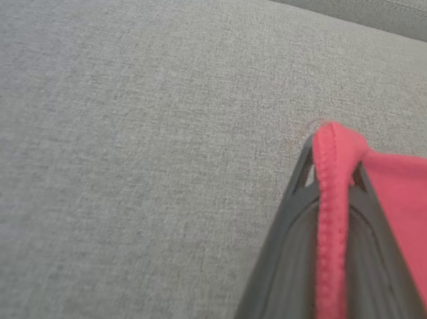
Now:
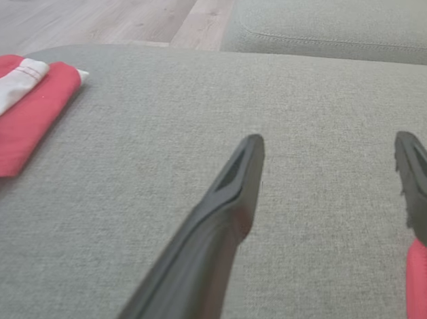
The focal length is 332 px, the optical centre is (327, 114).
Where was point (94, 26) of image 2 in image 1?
out of view
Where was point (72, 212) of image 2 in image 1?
out of view
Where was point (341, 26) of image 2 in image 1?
out of view
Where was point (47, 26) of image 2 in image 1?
out of view
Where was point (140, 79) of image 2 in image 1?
[40, 34]
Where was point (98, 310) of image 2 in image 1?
out of view
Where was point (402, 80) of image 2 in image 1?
out of view
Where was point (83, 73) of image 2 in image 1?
out of view
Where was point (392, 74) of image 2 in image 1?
out of view
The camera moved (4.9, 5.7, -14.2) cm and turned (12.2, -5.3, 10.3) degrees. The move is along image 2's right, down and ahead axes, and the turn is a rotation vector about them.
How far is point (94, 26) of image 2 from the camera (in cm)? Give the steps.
Match in image 1: out of view, so can't triangulate
Estimated depth ≈ 122.5 cm
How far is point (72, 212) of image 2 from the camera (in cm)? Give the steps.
Match in image 1: out of view, so can't triangulate
Estimated depth ≈ 19.7 cm
